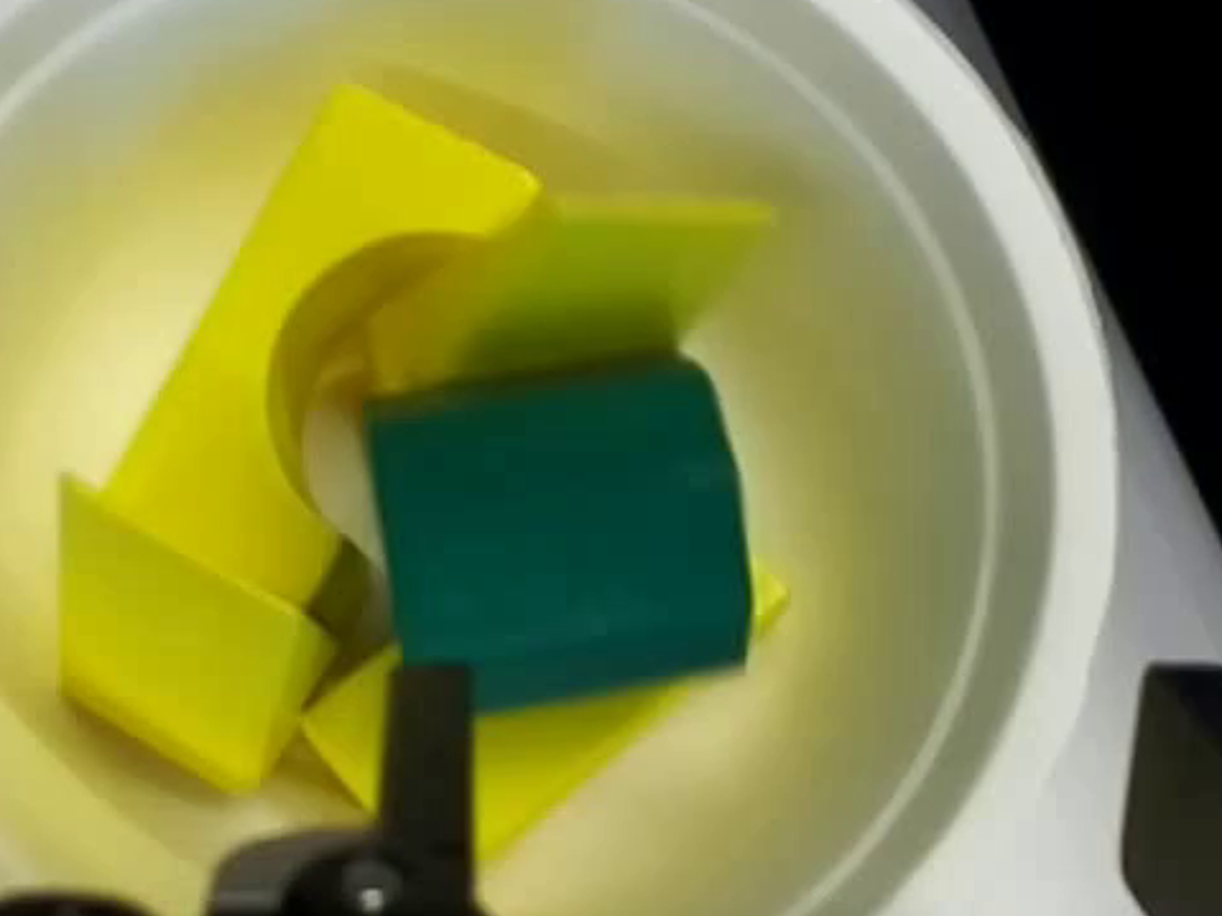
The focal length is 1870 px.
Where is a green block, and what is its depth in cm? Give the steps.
Location: (562, 524)
Edge pixels: (388, 561), (741, 508)
Span in the image = √((741 - 388)² + (561 - 508)²) = 357 px
True span ≈ 4.3 cm
Distance from the camera = focal length × true span / span in the image = 1870 × 4.3 / 357 = 22.5 cm
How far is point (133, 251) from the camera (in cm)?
25.8
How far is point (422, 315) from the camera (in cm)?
24.0
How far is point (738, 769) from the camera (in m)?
0.26
